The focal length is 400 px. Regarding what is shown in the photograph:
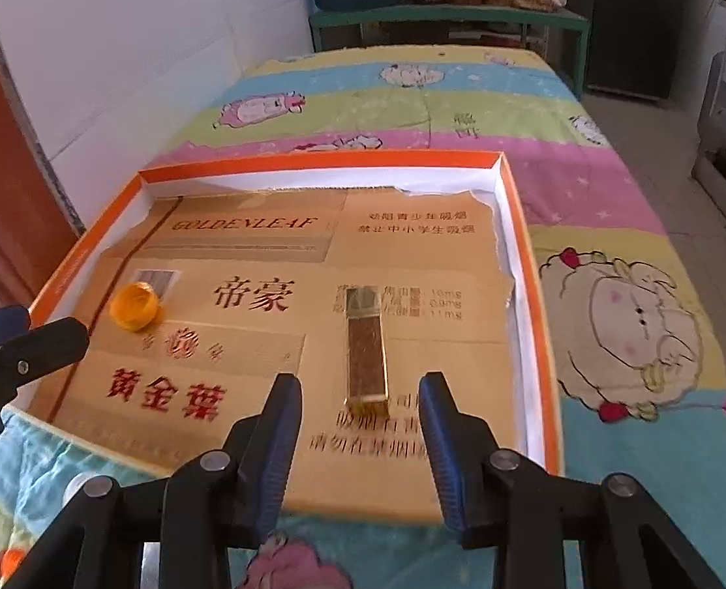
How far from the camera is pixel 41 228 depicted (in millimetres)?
271

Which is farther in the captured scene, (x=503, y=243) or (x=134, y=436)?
(x=503, y=243)

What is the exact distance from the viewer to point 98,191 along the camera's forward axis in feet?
1.10

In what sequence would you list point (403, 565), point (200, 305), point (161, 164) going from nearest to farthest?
point (403, 565)
point (200, 305)
point (161, 164)

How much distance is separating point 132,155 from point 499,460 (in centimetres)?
46.2

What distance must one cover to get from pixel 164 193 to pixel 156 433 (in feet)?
0.73

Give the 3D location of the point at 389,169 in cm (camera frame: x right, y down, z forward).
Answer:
(1.9, -8.9, 27.4)

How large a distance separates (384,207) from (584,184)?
165 mm

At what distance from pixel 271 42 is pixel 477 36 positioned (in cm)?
120.3

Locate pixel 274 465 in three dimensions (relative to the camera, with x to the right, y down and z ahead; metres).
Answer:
(-0.020, 0.039, 0.083)

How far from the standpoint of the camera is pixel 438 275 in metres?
0.22

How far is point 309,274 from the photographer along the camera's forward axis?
23.0 centimetres

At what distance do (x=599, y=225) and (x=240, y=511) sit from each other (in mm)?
275

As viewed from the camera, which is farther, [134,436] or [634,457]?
[134,436]

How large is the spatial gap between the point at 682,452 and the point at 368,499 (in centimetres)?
15.1

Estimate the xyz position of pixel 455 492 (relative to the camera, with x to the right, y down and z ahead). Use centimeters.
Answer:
(1.9, 4.1, 7.4)

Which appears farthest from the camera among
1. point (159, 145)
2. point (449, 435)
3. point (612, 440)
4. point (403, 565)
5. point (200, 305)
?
point (159, 145)

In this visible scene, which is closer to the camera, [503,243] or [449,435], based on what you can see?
[449,435]

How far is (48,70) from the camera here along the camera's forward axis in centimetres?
23.6

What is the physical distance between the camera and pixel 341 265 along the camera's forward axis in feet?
0.76

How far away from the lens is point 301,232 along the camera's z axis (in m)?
0.26

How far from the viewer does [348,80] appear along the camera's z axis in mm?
480

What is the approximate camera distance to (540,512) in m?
0.06
